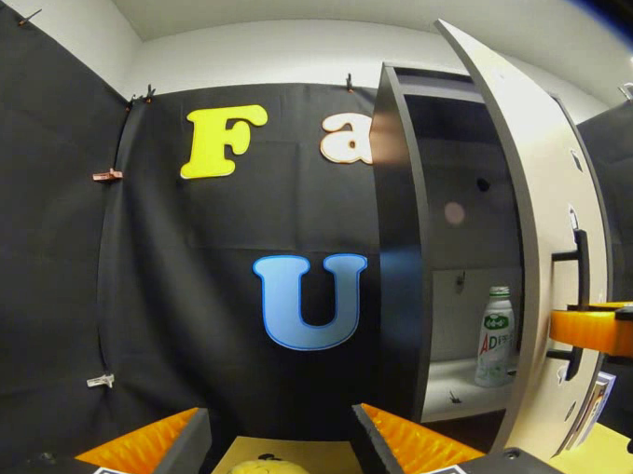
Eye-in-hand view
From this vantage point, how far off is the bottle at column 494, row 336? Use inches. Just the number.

16.3

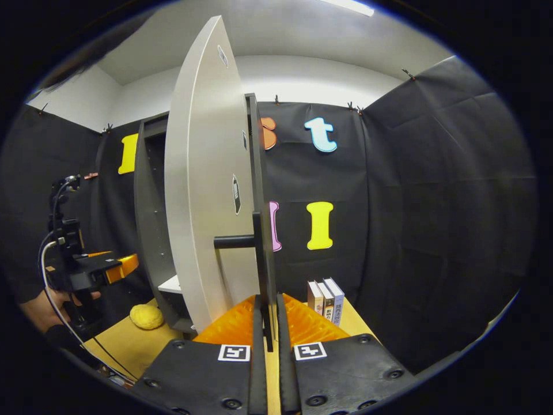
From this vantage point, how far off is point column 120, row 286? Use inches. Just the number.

28.3

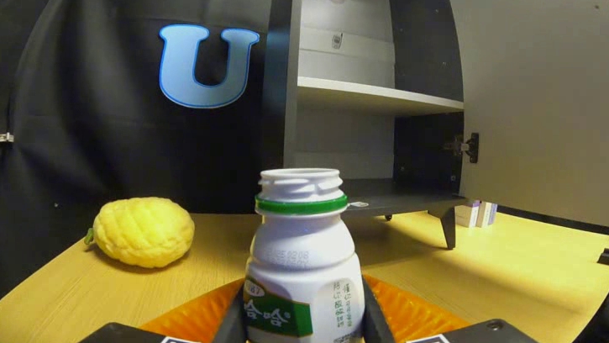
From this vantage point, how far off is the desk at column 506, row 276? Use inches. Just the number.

13.3

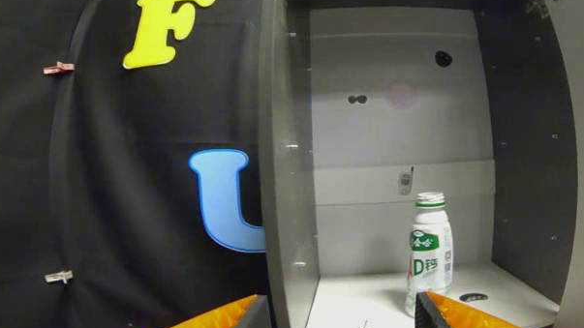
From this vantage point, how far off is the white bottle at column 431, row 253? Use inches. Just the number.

13.6

